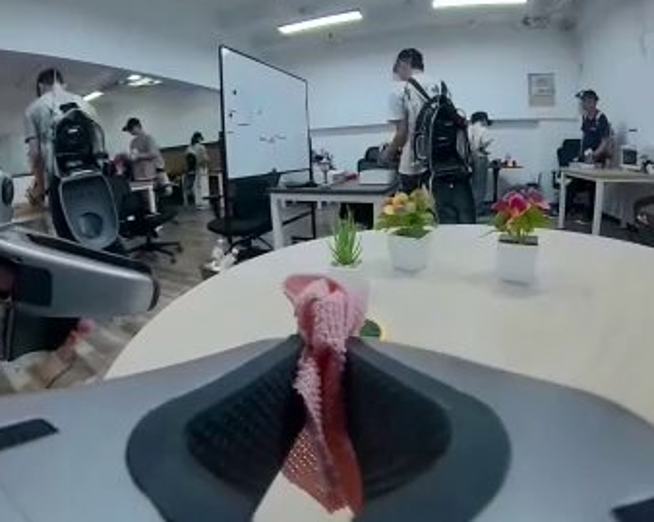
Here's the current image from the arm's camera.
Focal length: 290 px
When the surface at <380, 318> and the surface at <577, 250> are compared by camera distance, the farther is the surface at <577, 250>.
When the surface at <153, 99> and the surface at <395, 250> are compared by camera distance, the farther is the surface at <153, 99>.
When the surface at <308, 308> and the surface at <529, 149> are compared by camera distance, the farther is the surface at <529, 149>.
